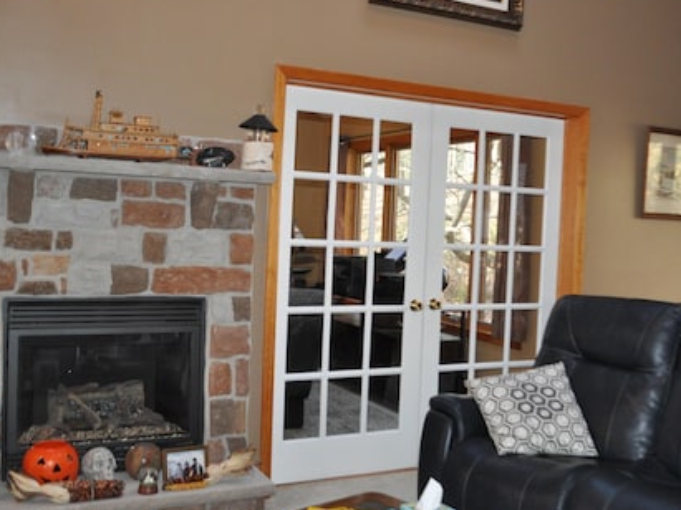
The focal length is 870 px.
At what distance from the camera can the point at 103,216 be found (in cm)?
370

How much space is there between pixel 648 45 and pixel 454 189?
1664 millimetres

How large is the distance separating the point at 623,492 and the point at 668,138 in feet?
10.4

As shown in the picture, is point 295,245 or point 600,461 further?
point 295,245

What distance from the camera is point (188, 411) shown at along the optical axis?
3908 millimetres

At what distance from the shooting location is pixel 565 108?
16.2 feet

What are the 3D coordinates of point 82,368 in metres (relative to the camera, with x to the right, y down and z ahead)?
(-1.10, 0.48, 3.81)

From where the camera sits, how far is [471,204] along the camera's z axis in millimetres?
4804

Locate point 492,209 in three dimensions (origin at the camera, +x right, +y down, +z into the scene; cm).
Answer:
(87, -26, 488)

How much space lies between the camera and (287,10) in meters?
4.15

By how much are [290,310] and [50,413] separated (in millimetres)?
1174

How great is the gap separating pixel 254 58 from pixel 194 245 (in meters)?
0.94

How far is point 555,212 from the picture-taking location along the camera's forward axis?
5.04 m

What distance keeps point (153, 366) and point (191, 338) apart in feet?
0.74

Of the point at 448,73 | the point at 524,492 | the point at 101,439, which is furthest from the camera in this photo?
the point at 448,73

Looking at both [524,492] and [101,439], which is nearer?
[524,492]

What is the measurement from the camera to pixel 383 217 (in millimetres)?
4538

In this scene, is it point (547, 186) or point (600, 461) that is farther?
point (547, 186)

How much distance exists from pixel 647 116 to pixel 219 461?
328cm

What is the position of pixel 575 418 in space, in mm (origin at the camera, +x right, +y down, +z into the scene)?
(906, 629, 3314)

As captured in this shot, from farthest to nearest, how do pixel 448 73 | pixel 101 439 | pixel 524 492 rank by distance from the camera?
pixel 448 73
pixel 101 439
pixel 524 492

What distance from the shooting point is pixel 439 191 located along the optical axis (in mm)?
4686

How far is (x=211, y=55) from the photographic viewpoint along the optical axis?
4.00 metres
